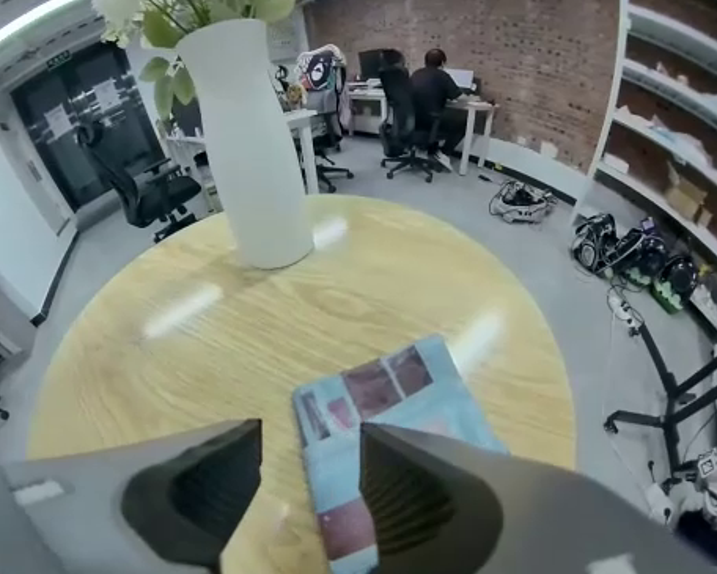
Relative to the camera, is the spot at pixel (478, 298) farther off than the spot at pixel (213, 513)? Answer yes or no.
yes
Relative to the camera, is the spot at pixel (214, 279) farther off than the spot at pixel (197, 401)? Answer yes or no.
yes
Quick one: depth of the spot at pixel (371, 288) in cm?
Close to 23.4 centimetres.
